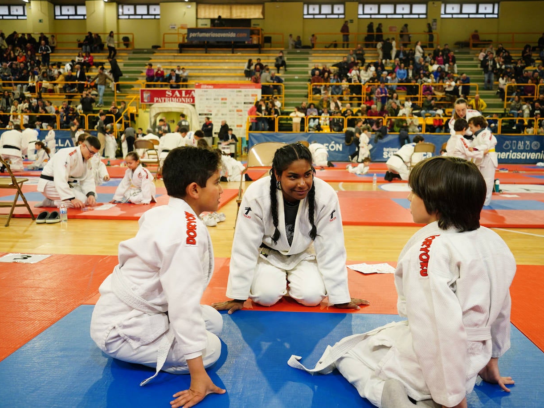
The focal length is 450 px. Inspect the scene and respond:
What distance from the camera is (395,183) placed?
10.6 metres

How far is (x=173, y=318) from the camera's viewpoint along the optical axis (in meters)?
2.07

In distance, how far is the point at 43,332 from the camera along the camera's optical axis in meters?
2.79

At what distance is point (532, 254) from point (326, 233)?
9.36 feet

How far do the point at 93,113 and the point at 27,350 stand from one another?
63.4 feet

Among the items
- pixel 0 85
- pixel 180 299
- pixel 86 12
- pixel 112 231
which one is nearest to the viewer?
pixel 180 299

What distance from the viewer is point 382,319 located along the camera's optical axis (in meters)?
3.00

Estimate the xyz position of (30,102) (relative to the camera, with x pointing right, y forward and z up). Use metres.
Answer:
(-10.79, 20.43, 4.55)

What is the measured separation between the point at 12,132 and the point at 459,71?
20017 millimetres

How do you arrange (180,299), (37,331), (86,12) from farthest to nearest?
(86,12) > (37,331) > (180,299)

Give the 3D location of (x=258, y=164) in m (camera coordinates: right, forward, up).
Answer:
(-0.18, 6.03, 0.53)

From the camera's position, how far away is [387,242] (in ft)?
17.2

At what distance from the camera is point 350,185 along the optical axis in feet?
33.5

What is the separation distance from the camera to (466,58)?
77.7 ft

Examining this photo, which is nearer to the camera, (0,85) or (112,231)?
(112,231)

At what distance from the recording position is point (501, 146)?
51.9 feet

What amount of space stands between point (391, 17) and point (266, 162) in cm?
2316

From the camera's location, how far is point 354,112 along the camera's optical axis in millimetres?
18768

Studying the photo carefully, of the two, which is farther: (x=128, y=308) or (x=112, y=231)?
(x=112, y=231)

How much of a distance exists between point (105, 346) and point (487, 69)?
23404 mm

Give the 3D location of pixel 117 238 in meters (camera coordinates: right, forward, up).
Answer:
(-1.83, 5.40, -0.41)

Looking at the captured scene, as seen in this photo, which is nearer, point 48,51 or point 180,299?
point 180,299

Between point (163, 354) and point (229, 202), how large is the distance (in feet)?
19.5
